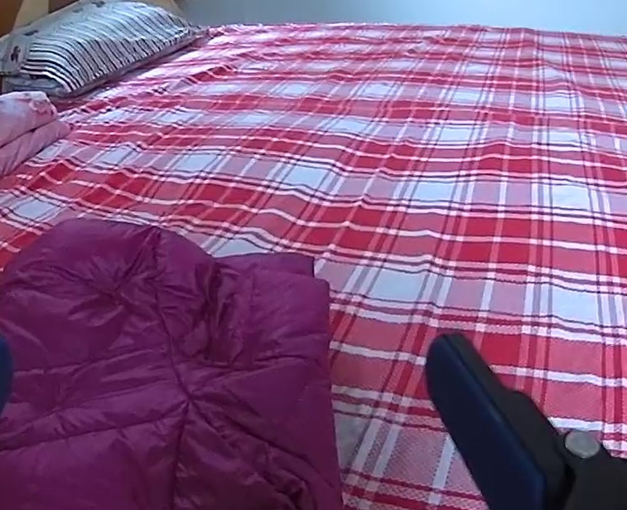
the red plaid bed located at column 561, row 225–the magenta puffer jacket located at column 164, row 458 distance (centimeters): 43.3
pixel column 270, row 468–pixel column 584, row 284 distance (centimeters): 32.7
pixel column 518, row 327–pixel column 559, row 329 distance (centimeters): 3.6
pixel column 133, row 213–pixel column 88, row 138 distance (centimeters): 32.4
